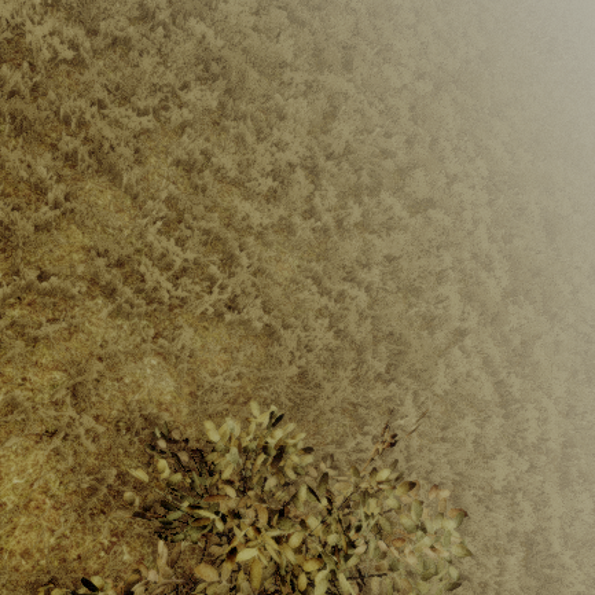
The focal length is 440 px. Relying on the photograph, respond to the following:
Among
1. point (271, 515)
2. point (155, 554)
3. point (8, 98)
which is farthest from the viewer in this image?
point (8, 98)

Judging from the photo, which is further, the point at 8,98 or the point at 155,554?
the point at 8,98

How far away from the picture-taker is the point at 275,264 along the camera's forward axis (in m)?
6.08

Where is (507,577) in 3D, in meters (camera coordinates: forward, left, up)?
(6.26, -2.86, -3.81)

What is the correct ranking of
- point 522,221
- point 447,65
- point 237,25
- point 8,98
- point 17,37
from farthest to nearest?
point 447,65
point 522,221
point 237,25
point 17,37
point 8,98

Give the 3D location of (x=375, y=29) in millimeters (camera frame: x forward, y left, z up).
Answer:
(10314, -1866, 6432)

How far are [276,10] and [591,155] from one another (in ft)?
44.1

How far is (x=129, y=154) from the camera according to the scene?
513cm

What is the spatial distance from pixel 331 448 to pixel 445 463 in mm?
2272

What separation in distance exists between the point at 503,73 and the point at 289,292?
46.2ft

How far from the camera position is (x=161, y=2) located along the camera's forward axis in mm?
6588

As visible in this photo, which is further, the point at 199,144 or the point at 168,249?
the point at 199,144

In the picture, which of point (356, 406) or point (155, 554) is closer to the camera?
point (155, 554)

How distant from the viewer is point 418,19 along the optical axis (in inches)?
503

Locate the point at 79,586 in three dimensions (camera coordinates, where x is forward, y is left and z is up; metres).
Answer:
(3.71, 1.82, -2.39)

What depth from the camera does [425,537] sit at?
275cm

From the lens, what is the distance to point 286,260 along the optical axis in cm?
649

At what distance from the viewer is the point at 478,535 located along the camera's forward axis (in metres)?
6.15

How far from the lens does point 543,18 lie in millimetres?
20566

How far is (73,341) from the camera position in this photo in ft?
14.7

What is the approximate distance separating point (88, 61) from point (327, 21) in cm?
583

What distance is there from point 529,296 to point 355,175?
16.7ft

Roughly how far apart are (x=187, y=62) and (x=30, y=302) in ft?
14.2
